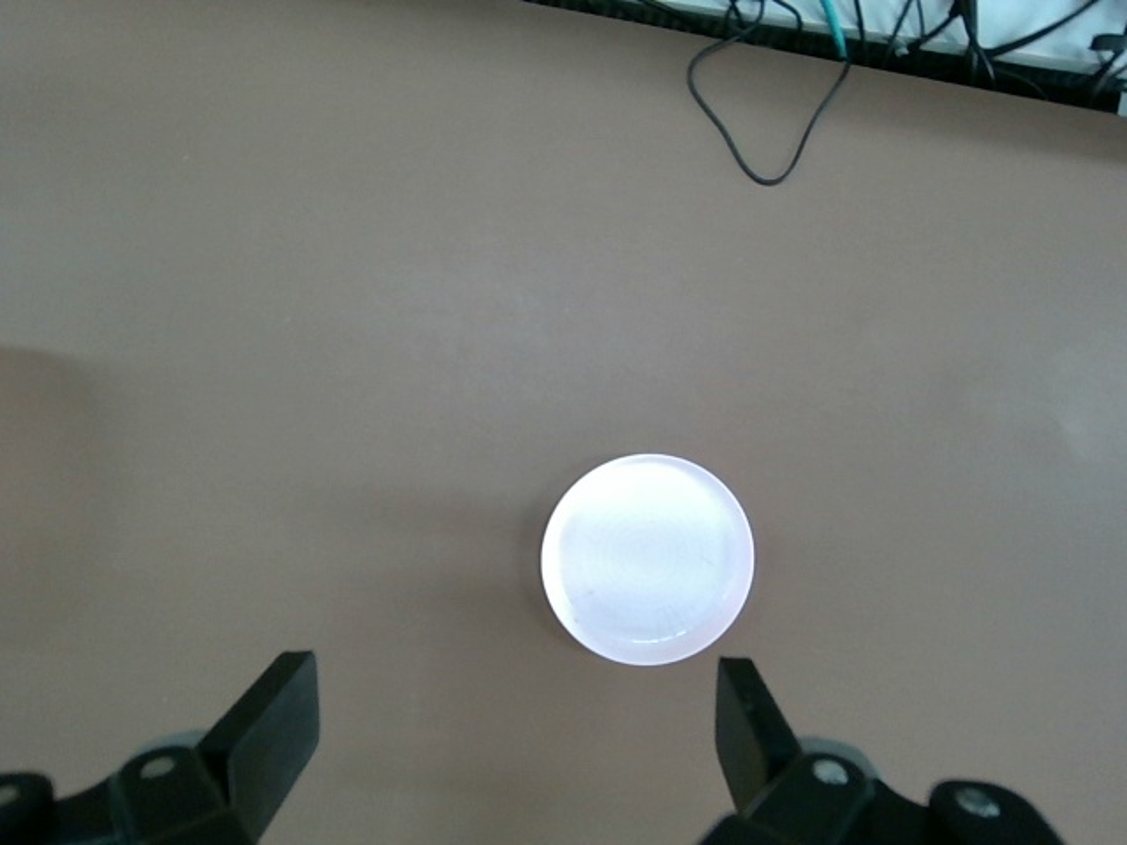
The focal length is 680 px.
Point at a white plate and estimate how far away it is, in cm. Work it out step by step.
Location: (647, 558)
Edges: (543, 559), (752, 559)
Apparent size = 752 − 543 = 209 px
Real size ≈ 18.2 cm
Distance = focal length × real size ÷ apparent size = 680 × 18.2 ÷ 209 = 59.2 cm
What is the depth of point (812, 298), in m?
0.61
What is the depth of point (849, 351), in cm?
60.9
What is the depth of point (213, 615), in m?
0.59
